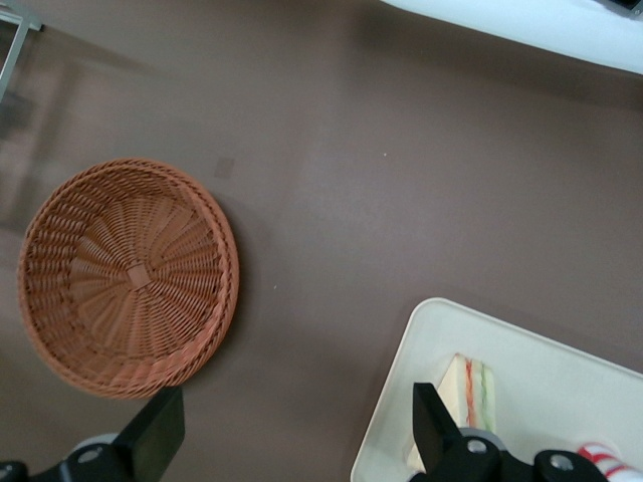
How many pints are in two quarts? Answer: There are four pints in two quarts.
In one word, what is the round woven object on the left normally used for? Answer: Storage
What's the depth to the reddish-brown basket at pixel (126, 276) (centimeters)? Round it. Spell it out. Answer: Fifty-two centimetres.
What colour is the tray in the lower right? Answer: The tray is off-white.
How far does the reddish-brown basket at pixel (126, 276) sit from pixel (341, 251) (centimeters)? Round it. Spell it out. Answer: Twenty-nine centimetres.
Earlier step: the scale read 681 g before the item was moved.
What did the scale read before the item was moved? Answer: The scale read 681 g.
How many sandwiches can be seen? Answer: One sandwich
